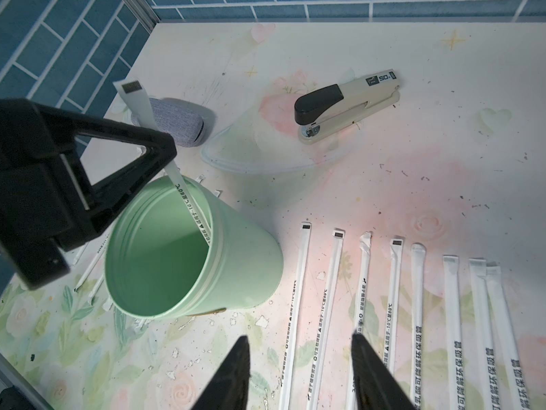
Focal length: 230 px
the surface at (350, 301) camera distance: 26.6 cm
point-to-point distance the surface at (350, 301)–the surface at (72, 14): 74.8 cm
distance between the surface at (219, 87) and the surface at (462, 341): 52.1 cm
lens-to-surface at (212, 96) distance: 46.8 cm
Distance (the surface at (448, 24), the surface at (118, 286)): 53.3 cm
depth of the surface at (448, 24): 34.2 cm
